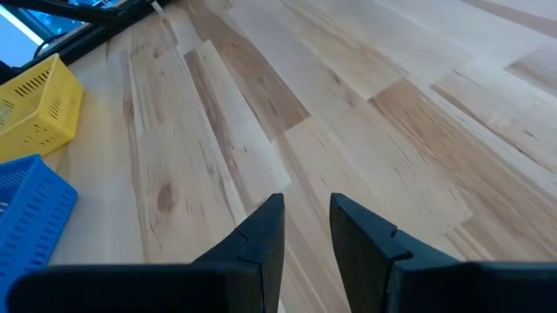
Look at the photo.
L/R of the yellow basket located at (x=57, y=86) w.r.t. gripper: Left.
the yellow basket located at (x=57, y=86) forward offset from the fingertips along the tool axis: 11 inches.
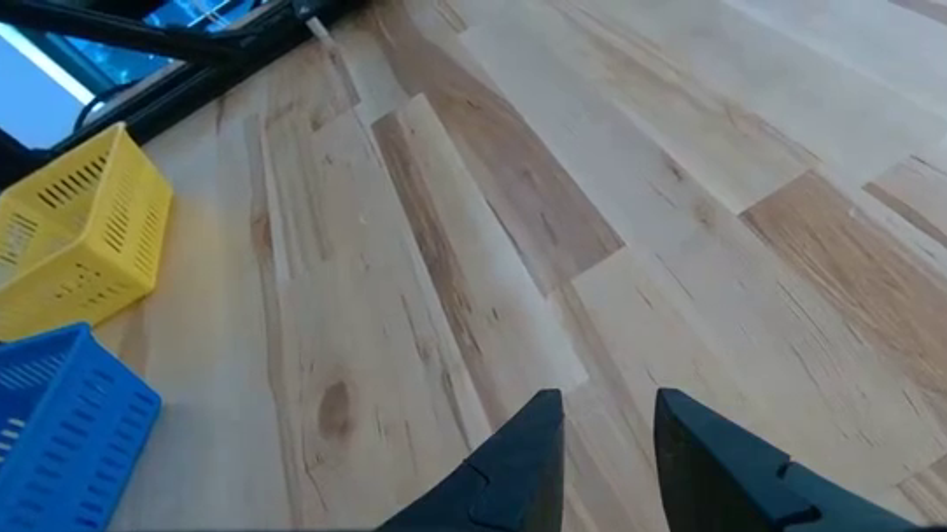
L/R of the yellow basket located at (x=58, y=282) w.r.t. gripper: Left.
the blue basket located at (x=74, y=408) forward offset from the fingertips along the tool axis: 5 inches.
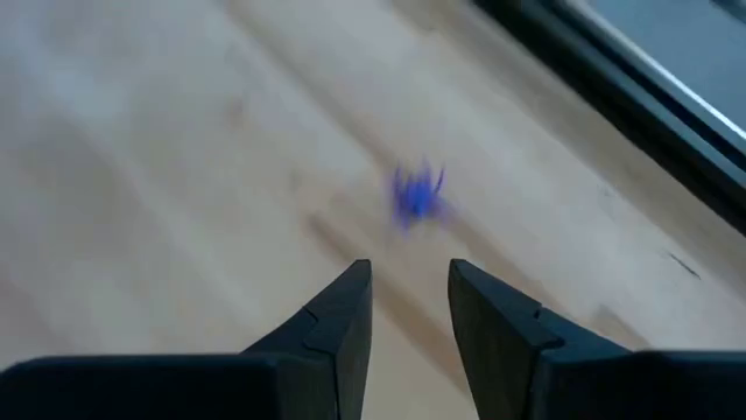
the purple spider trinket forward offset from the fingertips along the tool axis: 3 inches.
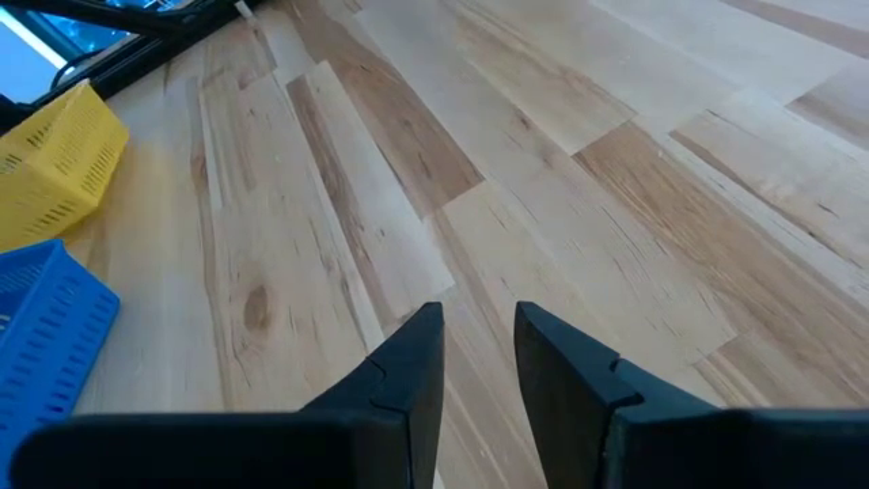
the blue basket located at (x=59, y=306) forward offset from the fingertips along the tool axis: 5 inches.
